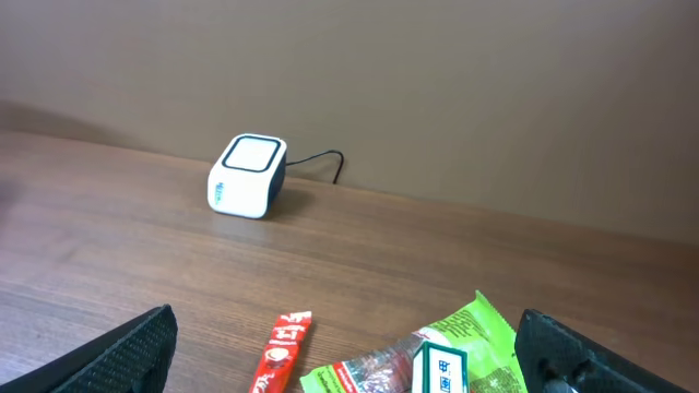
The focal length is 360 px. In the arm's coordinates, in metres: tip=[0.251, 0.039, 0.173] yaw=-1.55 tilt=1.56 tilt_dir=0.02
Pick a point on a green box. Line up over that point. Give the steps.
Green box: pixel (440, 376)
Going straight down, the gripper lands: below the image
Offset right in the image ≈ 0.075 m
Offset up in the image ≈ 0.087 m
Image right, in the arm's axes = (cos(yaw), sin(yaw)) = (cos(-1.55), sin(-1.55)) = (0.021, -1.000)
Image up, in the arm's axes = (-sin(yaw), cos(yaw)) = (1.000, 0.021)
Move = offset right · image right + offset up · image up = 0.075 · (0.021, -1.000) + 0.087 · (1.000, 0.021) = (0.089, -0.073) m
Goal = tip + move = (0.251, 0.039) + (0.089, -0.073) = (0.340, -0.034) m
Distance to move = √(0.089² + (-0.073)²) = 0.115 m
Lined up before moving (within 0.02 m)? 0.115 ≥ 0.02, so no
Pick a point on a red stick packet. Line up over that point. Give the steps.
Red stick packet: pixel (292, 325)
Going straight down, the gripper lands: below the image
Offset right in the image ≈ -0.032 m
Offset up in the image ≈ 0.172 m
Image right, in the arm's axes = (cos(yaw), sin(yaw)) = (cos(-1.55), sin(-1.55)) = (0.021, -1.000)
Image up, in the arm's axes = (-sin(yaw), cos(yaw)) = (1.000, 0.021)
Move = offset right · image right + offset up · image up = -0.032 · (0.021, -1.000) + 0.172 · (1.000, 0.021) = (0.171, 0.036) m
Goal = tip + move = (0.251, 0.039) + (0.171, 0.036) = (0.422, 0.075) m
Distance to move = √(0.171² + 0.036²) = 0.175 m
Lined up before moving (within 0.02 m)? 0.175 ≥ 0.02, so no
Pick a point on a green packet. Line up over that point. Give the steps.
Green packet: pixel (474, 331)
Going straight down, the gripper lands: below the image
Offset right in the image ≈ 0.119 m
Offset up in the image ≈ 0.144 m
Image right, in the arm's axes = (cos(yaw), sin(yaw)) = (cos(-1.55), sin(-1.55)) = (0.021, -1.000)
Image up, in the arm's axes = (-sin(yaw), cos(yaw)) = (1.000, 0.021)
Move = offset right · image right + offset up · image up = 0.119 · (0.021, -1.000) + 0.144 · (1.000, 0.021) = (0.146, -0.116) m
Goal = tip + move = (0.251, 0.039) + (0.146, -0.116) = (0.397, -0.077) m
Distance to move = √(0.146² + (-0.116)²) = 0.186 m
Lined up before moving (within 0.02 m)? 0.186 ≥ 0.02, so no
